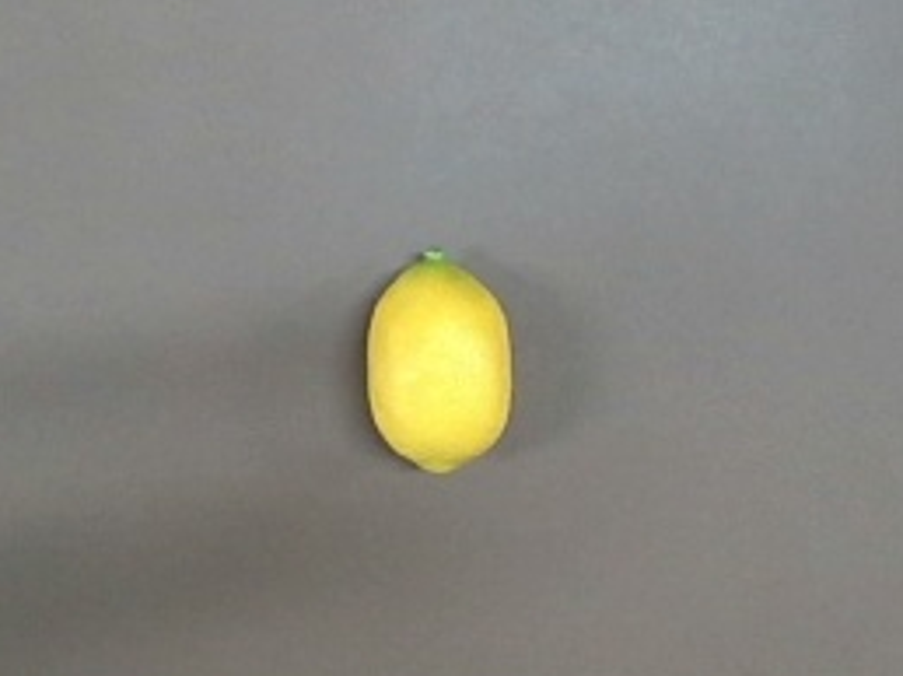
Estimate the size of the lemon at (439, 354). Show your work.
True size ~ 9.2 cm
Endpoints: (439, 250), (439, 471)
Size in the image = 471 - 250 = 221 px
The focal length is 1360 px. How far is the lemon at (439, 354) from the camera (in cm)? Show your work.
Depth = focal length * true size / size in the image = 1360 * 9.2 / 221 = 56.6 cm
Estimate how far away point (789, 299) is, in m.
0.60
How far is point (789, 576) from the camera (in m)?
0.61
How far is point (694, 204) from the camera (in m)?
0.60
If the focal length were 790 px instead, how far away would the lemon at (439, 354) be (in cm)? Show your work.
Depth = focal length * true size / size in the image = 790 * 9.2 / 221 = 32.9 cm
